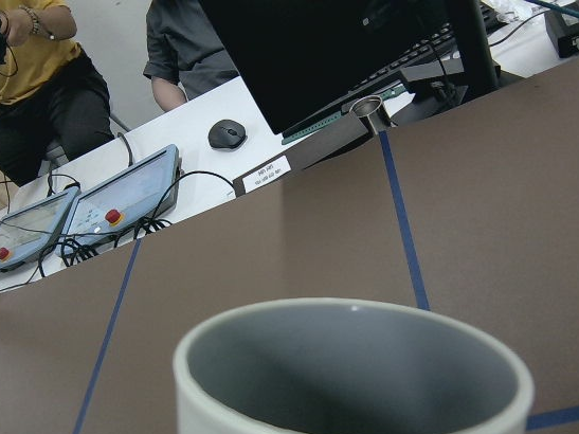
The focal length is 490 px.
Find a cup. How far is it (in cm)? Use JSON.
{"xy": [353, 408], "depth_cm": 15.3}
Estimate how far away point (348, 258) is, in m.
0.52
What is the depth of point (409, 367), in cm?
14.3
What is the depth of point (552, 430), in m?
0.33
